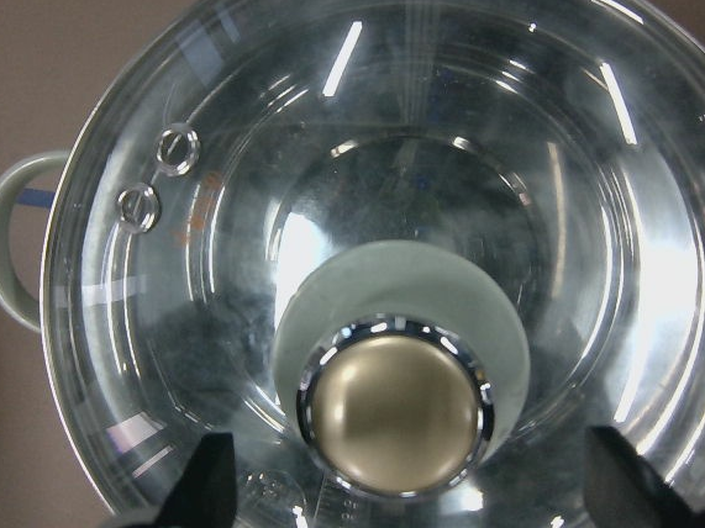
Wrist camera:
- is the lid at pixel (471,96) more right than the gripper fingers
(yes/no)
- Yes
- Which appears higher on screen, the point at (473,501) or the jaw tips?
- The jaw tips
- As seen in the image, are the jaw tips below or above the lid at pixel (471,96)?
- Below
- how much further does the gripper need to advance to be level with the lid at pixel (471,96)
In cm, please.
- 9 centimeters
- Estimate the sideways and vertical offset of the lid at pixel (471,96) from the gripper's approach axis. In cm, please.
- Right: 3 centimeters, up: 11 centimeters
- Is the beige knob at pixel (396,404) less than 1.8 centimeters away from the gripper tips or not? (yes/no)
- No
